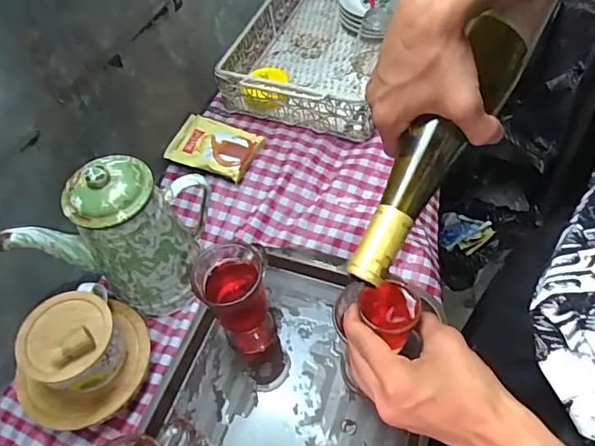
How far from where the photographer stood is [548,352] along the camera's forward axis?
1.058 ft

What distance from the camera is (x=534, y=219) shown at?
46.39 inches

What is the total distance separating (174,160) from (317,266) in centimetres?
26.4

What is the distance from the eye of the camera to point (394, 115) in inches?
13.94

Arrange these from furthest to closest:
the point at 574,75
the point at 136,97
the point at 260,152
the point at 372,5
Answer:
1. the point at 574,75
2. the point at 372,5
3. the point at 260,152
4. the point at 136,97

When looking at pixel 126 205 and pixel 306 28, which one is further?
pixel 306 28

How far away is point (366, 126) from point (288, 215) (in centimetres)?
17.7

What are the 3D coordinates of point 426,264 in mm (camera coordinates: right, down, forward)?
(173, 56, 637)

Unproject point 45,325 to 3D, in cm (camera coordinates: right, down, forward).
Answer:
(-26.7, 10.9, 50.2)

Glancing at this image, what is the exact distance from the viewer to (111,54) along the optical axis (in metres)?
0.558

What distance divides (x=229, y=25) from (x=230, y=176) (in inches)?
10.17

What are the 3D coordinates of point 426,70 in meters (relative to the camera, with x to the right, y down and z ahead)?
(0.089, -0.105, 0.328)

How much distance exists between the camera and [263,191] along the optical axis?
2.258ft

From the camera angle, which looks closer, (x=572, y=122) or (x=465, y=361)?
(x=465, y=361)

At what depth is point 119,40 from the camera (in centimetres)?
56.8

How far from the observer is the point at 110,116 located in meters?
0.592

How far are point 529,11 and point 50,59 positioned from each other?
448 millimetres

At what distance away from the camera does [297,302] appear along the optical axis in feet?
2.033

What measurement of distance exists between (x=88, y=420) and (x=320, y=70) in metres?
0.623

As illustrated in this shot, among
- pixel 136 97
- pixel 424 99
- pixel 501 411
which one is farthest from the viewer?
pixel 136 97

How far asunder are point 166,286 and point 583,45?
88.1 cm

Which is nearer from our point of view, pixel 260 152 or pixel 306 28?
pixel 260 152

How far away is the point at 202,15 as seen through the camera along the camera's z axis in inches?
27.34
